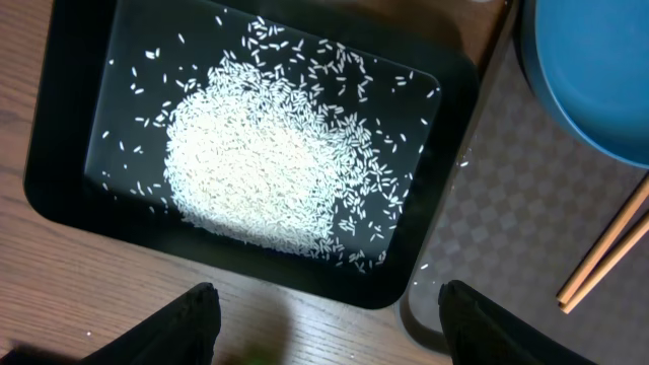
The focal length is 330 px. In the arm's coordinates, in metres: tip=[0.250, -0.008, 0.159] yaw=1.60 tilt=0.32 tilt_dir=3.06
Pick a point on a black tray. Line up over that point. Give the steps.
Black tray: at (66, 198)
Spot straight below the gripper: (317, 195)
Error right in the image ≈ -0.186 m
Error up in the image ≈ -0.002 m
Image right, in the arm's axes = (cos(yaw), sin(yaw)) = (cos(1.60), sin(1.60)) = (-0.029, 1.000)
Image up, in the arm's axes = (-sin(yaw), cos(yaw)) = (-1.000, -0.029)
Move = error right × image right + error up × image up = -0.186 × (-0.029, 1.000) + (-0.002) × (-1.000, -0.029) = (0.007, -0.186) m
Target = tip + move = (0.250, -0.008) + (0.007, -0.186) = (0.257, -0.194) m
Distance to move = √(0.007² + (-0.186)²) = 0.186 m
Already lined up (within 0.02 m)? 0.186 ≥ 0.02, so no
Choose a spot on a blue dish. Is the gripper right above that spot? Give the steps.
Blue dish: at (584, 37)
Spot straight below the gripper: (317, 195)
Error right in the image ≈ 0.200 m
Error up in the image ≈ 0.124 m
Image right, in the arm's axes = (cos(yaw), sin(yaw)) = (cos(1.60), sin(1.60)) = (-0.029, 1.000)
Image up, in the arm's axes = (-sin(yaw), cos(yaw)) = (-1.000, -0.029)
Move = error right × image right + error up × image up = 0.200 × (-0.029, 1.000) + 0.124 × (-1.000, -0.029) = (-0.130, 0.196) m
Target = tip + move = (0.250, -0.008) + (-0.130, 0.196) = (0.120, 0.188) m
Distance to move = √((-0.130)² + 0.196²) = 0.235 m
Lined up (within 0.02 m)? 0.235 ≥ 0.02, so no
